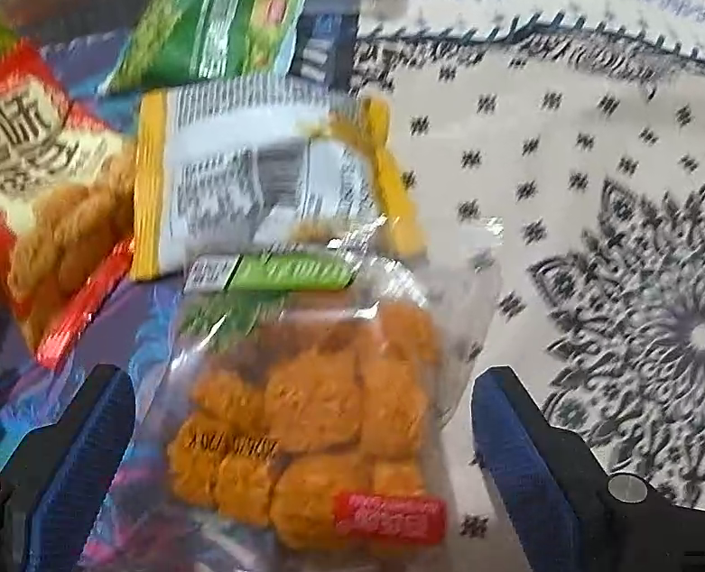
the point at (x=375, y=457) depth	11 centimetres
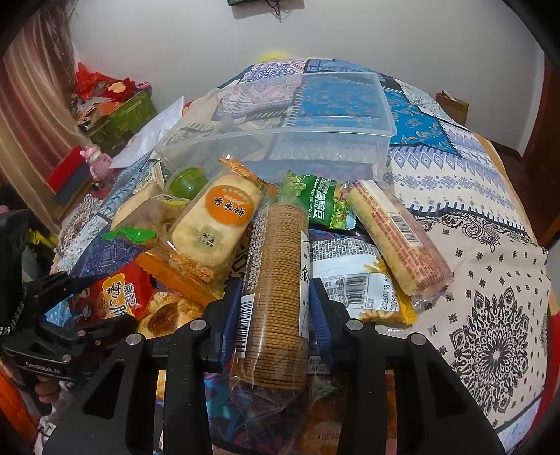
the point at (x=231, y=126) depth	34 centimetres
